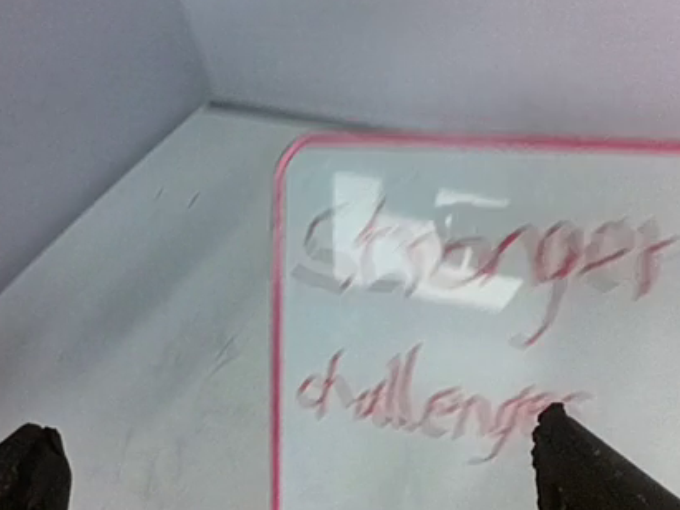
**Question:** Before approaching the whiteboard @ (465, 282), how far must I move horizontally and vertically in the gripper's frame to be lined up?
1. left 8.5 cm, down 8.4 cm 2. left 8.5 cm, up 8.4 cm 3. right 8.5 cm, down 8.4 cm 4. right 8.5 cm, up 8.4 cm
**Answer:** 3

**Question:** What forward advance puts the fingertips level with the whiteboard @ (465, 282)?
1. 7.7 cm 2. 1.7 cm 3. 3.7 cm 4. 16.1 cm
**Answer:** 4

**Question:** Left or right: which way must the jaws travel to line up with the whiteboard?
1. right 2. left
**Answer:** 1

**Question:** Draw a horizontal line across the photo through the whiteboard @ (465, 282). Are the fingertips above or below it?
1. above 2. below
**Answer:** 2

